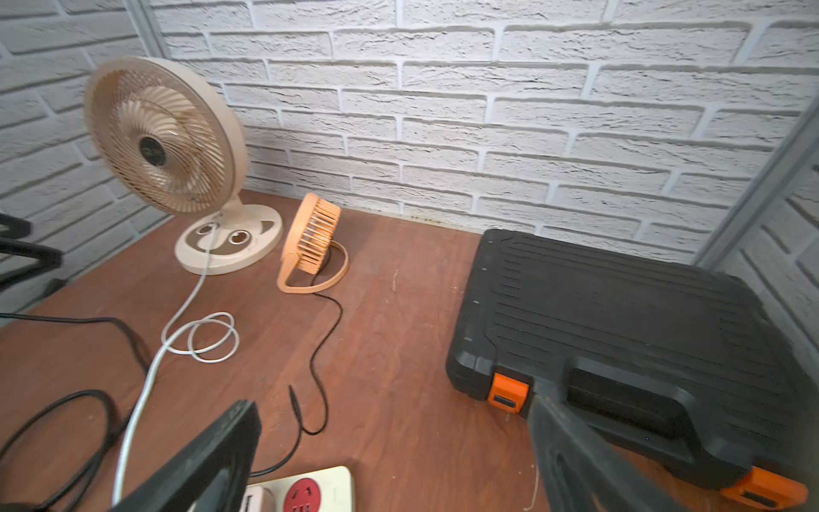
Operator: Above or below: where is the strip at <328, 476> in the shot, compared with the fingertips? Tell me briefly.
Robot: The strip at <328, 476> appears below the fingertips in the shot.
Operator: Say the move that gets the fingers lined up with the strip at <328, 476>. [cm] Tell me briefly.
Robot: 7.2 cm left and 23.9 cm down.
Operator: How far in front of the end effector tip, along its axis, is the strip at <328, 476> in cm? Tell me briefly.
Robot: Close to 10.6 cm.
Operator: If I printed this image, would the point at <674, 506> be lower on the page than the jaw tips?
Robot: Yes.
